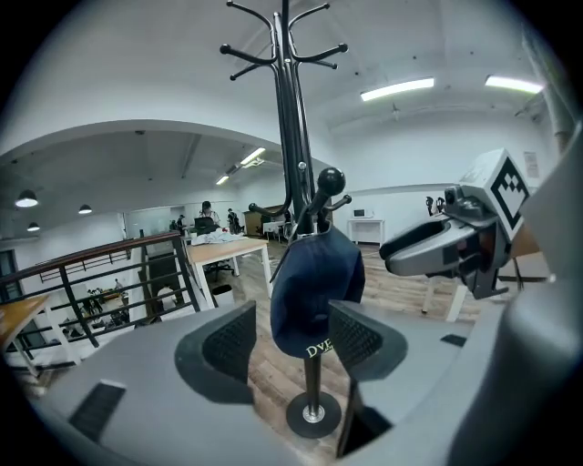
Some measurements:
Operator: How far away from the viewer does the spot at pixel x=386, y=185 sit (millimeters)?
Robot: around 2745 millimeters
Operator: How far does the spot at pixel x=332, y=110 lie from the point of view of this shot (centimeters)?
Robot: around 239.7 centimeters
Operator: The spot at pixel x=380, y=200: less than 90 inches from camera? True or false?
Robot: false
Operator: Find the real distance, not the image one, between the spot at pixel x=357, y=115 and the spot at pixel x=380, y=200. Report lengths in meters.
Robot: around 2.130 meters
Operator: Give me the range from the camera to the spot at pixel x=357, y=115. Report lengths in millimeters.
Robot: around 2433 millimeters
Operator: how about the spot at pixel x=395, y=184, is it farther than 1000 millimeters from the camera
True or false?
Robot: true
